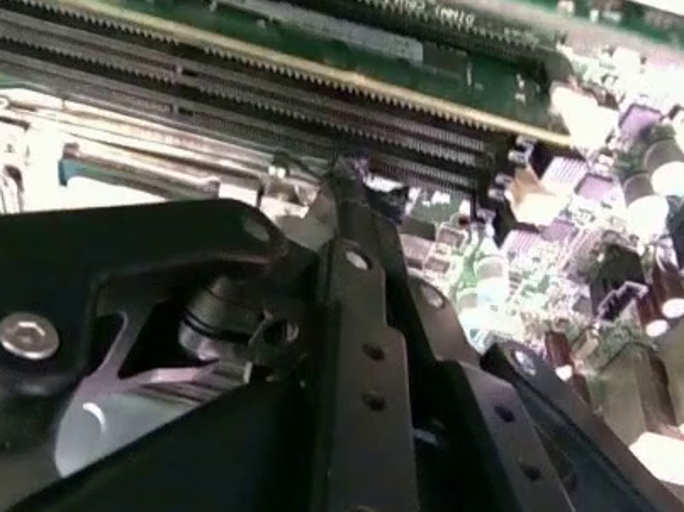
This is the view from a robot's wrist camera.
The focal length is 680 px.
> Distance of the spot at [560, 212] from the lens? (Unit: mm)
163mm
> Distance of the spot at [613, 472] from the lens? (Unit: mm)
102mm
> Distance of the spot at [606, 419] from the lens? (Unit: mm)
192mm
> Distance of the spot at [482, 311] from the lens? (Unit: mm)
180mm
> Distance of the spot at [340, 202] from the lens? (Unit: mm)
144mm
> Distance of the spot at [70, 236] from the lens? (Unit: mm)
87mm
